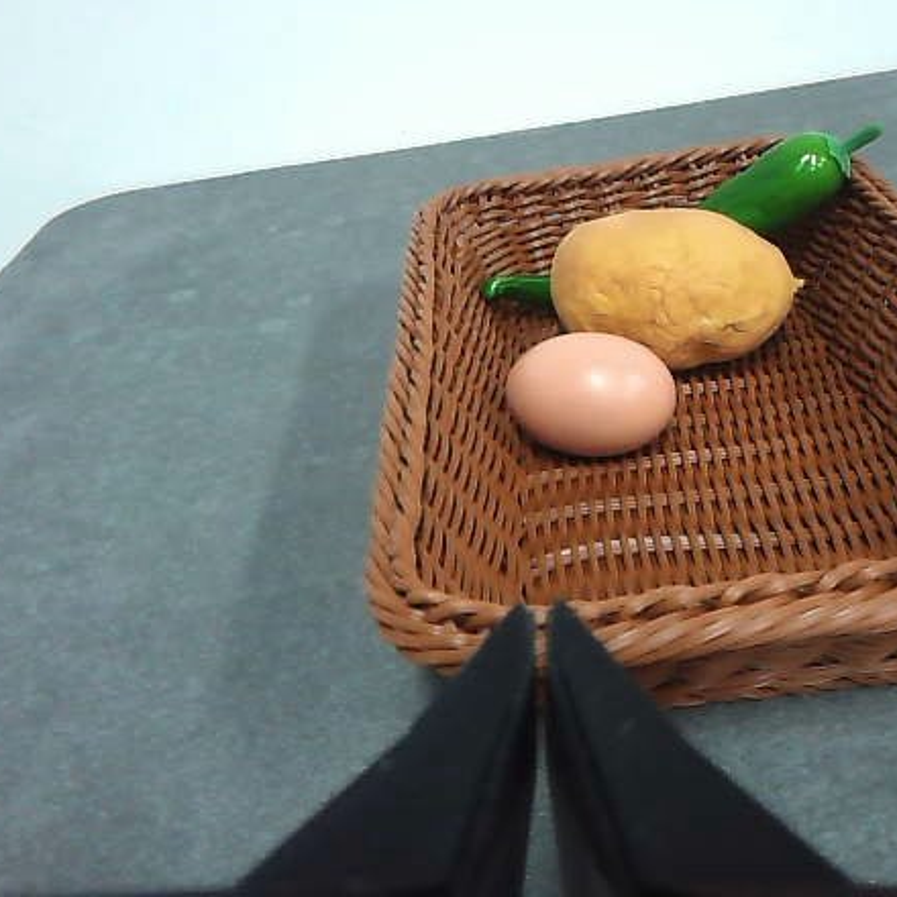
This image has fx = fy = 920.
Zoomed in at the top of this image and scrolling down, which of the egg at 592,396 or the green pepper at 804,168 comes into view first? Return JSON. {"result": "the green pepper"}
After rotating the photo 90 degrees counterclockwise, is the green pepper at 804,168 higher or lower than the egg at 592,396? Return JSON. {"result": "higher"}
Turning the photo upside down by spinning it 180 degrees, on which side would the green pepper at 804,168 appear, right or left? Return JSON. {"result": "left"}
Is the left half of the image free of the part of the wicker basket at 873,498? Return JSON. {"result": "yes"}
